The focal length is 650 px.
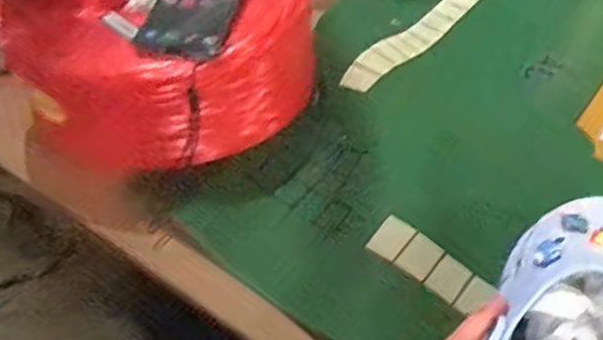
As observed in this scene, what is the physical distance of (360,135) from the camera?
26.55 inches

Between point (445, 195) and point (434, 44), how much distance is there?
0.823 ft

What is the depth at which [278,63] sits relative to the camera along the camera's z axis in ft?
2.12

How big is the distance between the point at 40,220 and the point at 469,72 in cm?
74.6

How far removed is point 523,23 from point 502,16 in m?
0.03

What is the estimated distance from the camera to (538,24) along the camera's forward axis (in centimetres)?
80.8

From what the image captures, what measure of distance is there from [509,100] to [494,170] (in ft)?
0.36

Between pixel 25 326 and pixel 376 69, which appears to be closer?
pixel 376 69

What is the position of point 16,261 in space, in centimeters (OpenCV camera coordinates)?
(-42.7, 14.1, 109.3)

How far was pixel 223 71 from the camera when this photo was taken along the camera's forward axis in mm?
607

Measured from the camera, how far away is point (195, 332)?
3.853 ft

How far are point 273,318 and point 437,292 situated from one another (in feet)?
0.49

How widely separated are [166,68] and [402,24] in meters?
0.34

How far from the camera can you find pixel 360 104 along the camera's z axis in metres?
0.70

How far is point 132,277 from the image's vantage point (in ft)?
3.65

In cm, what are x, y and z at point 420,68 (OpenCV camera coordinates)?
(13.7, -11.6, 73.2)

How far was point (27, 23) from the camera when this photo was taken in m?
0.63

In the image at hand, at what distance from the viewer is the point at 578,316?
433 mm

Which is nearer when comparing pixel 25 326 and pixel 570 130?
pixel 570 130

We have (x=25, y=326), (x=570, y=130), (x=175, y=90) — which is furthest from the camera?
(x=25, y=326)

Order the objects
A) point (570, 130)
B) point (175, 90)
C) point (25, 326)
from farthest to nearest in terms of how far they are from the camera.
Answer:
point (25, 326)
point (570, 130)
point (175, 90)

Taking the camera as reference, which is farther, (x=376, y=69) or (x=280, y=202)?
(x=376, y=69)

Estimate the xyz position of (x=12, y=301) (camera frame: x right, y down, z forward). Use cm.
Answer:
(-42.9, 20.1, 108.2)
